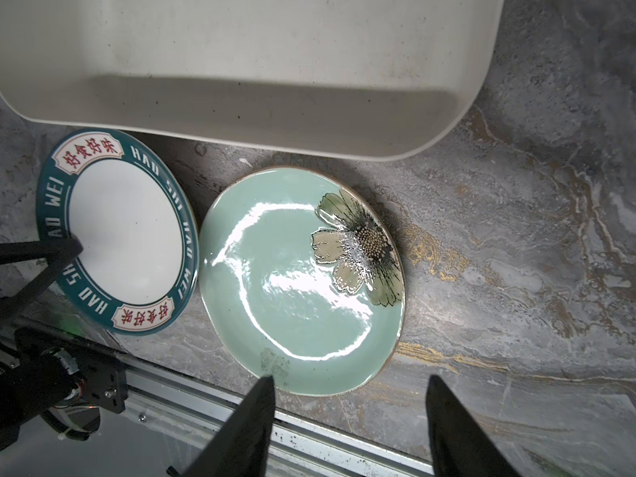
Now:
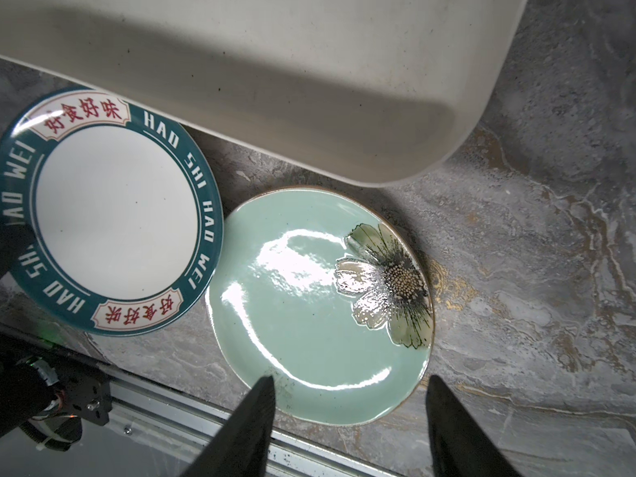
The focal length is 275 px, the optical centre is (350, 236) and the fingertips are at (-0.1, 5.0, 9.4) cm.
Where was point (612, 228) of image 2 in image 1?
[596, 190]
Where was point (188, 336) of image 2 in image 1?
[198, 321]
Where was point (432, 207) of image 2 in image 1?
[422, 181]
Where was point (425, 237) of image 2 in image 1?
[417, 210]
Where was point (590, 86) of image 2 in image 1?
[564, 55]
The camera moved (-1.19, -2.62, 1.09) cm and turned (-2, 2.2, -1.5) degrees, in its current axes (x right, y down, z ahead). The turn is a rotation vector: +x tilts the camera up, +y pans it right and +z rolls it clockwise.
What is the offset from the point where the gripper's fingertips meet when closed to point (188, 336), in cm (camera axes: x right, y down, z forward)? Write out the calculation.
Match in image 1: (198, 321)
Lens distortion: small
Corrected for the turn = (198, 321) rotated by (2, -2.2, 1.5) degrees = (183, 308)
Shift in y = 308 - 336 = -28 px
Pixels from centre = 308 - 236 = 72 px
Depth = (focal length * move down - pixels from centre * move ahead) / shift = (275 * (-2.62) - 72 * 1.09) / (-28) = (-720.5 - 78.48) / (-28) = -798.98 / (-28) = 28.5 cm
Right of the camera ≈ -16.8 cm
Down from the camera ≈ 9.7 cm
From the fingertips = (right, down, depth) - fingertips = (-16.8, 9.7, 28.5) - (-0.1, 5.0, 9.4) = (-16.7, 4.7, 19.1) cm
Between the fingers? no
